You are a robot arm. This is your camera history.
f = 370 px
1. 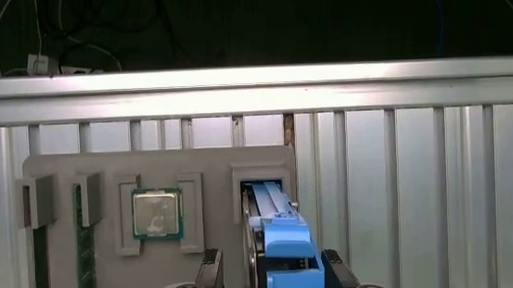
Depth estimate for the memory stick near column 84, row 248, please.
about 258mm
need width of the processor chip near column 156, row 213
about 35mm
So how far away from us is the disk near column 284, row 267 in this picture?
about 131mm
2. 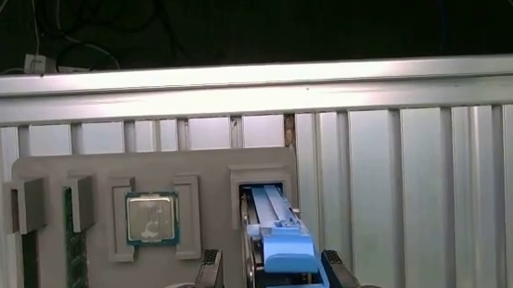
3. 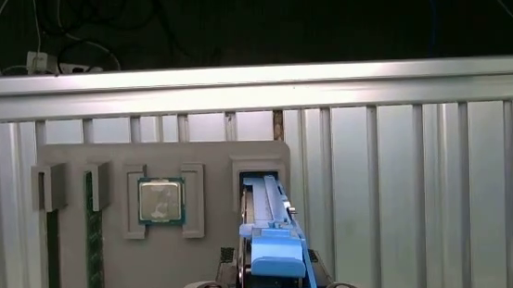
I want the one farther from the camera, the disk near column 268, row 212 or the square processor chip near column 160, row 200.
the square processor chip
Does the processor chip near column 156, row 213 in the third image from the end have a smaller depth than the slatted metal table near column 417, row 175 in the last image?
yes
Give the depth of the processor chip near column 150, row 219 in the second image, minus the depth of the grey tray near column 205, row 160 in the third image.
-48mm
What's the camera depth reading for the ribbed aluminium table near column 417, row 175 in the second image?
about 274mm
